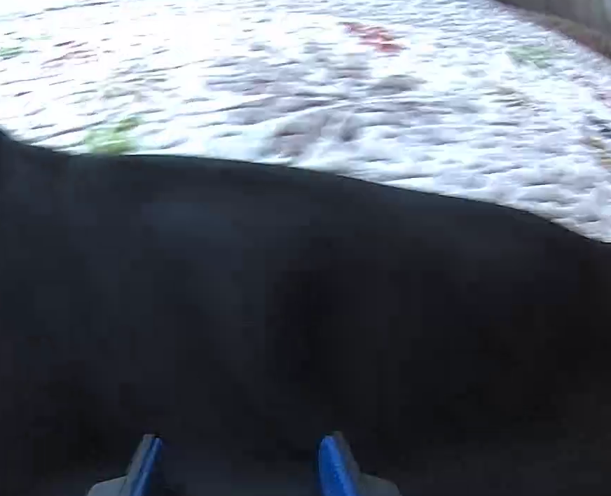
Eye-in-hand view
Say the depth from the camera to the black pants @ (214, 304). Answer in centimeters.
15.1 centimeters
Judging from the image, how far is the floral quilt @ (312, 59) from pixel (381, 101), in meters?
0.075 meters
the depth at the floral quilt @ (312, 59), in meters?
0.326 meters
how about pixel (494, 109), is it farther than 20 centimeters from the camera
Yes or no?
yes
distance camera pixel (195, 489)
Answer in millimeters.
115 millimeters
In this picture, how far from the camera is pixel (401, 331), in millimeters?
161 millimeters
